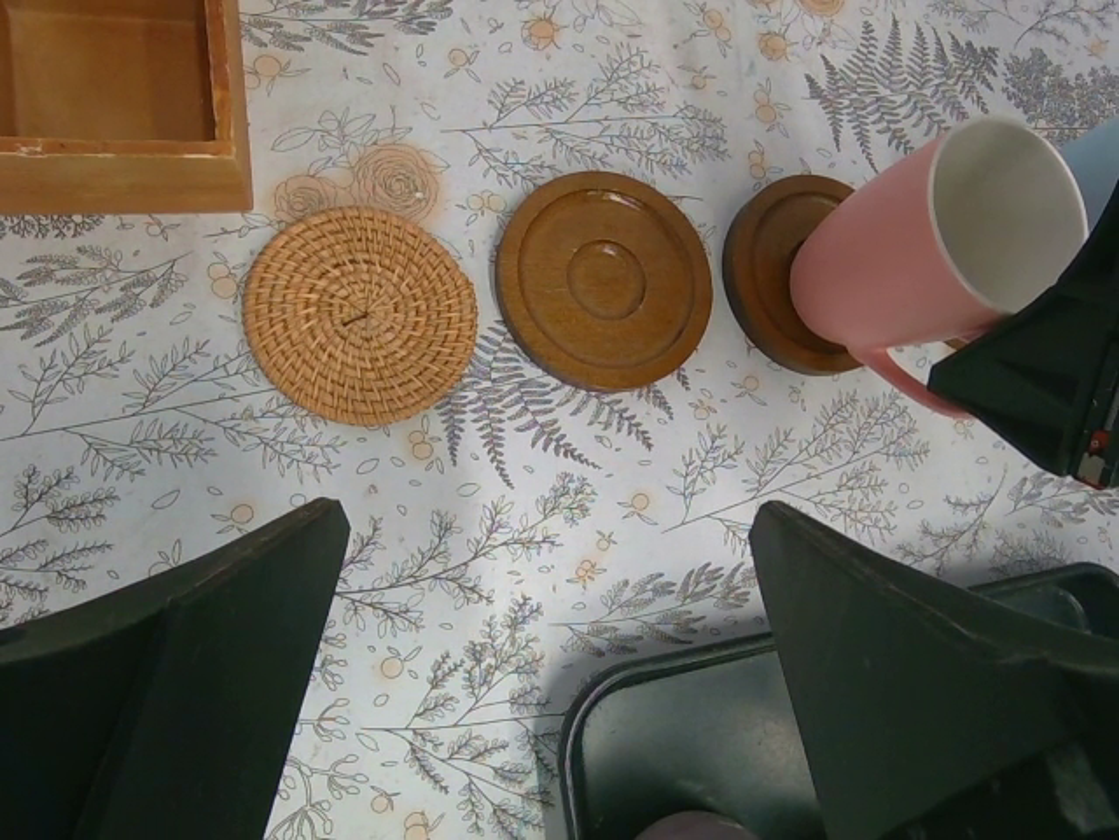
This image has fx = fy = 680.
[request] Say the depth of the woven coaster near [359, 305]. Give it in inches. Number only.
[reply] 12
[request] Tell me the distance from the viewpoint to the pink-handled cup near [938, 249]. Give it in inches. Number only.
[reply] 10
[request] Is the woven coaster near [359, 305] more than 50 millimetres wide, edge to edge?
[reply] yes
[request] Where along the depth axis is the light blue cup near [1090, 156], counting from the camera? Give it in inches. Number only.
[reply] 12
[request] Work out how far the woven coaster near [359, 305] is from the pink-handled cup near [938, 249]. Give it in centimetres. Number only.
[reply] 23
